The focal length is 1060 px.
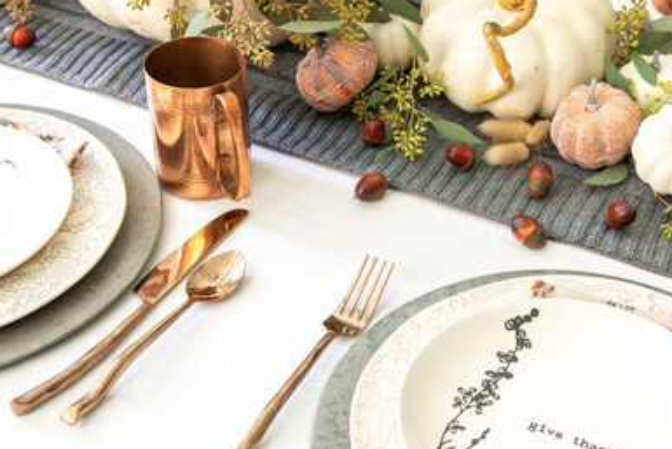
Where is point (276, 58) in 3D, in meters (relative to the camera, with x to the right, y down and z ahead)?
(-0.06, -0.17, 1.09)

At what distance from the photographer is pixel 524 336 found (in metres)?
0.71

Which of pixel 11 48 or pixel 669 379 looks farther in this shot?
pixel 11 48

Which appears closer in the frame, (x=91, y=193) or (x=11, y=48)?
(x=91, y=193)

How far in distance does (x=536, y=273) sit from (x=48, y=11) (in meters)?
0.66

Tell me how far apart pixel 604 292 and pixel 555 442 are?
0.16 meters

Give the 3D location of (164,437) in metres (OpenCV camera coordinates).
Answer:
(-0.11, 0.13, 0.70)

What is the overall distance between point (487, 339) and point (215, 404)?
0.18 m

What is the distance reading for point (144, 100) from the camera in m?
1.03

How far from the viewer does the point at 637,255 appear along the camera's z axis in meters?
0.82

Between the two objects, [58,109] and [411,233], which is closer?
[411,233]

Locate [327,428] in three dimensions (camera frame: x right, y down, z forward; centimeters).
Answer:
(0, 13, 68)

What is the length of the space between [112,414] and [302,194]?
273mm

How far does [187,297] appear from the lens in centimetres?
80

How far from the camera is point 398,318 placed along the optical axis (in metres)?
0.76

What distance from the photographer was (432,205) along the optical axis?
896 mm

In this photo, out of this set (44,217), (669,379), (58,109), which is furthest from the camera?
(58,109)

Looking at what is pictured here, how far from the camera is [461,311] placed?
75 centimetres

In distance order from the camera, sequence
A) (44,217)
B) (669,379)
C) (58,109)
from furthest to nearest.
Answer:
(58,109), (44,217), (669,379)

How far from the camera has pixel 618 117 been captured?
88 cm

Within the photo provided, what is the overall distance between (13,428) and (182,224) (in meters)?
0.23

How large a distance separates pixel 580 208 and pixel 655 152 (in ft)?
0.25

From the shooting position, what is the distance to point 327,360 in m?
0.75
